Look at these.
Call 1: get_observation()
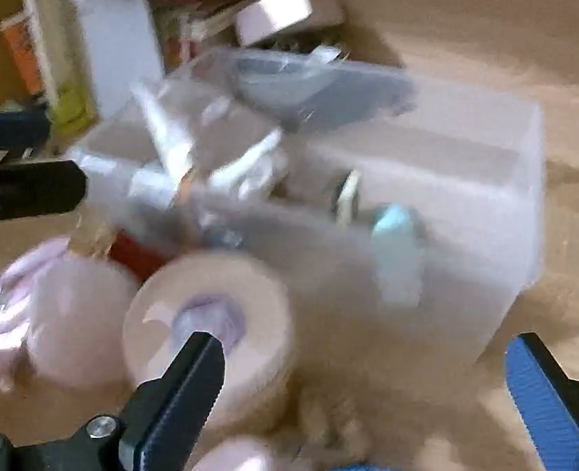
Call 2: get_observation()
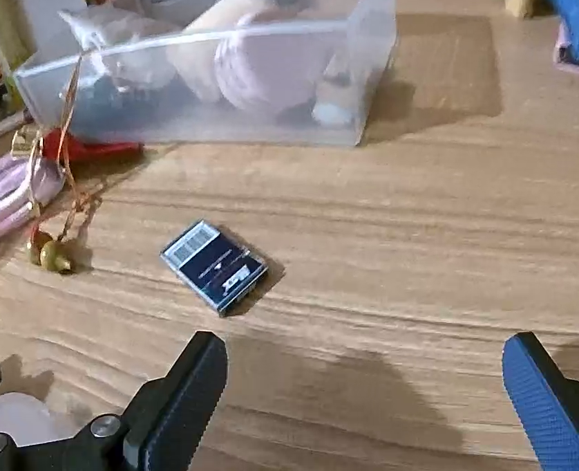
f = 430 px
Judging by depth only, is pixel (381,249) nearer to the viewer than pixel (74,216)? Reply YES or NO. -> YES.
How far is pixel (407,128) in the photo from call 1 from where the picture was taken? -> 293 mm.
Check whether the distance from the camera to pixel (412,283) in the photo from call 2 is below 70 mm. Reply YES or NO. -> NO.
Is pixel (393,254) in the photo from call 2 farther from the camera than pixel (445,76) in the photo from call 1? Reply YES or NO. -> NO.
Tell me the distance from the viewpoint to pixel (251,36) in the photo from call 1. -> 339 mm.
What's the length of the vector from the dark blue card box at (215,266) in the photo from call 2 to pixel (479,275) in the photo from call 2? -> 107 mm.
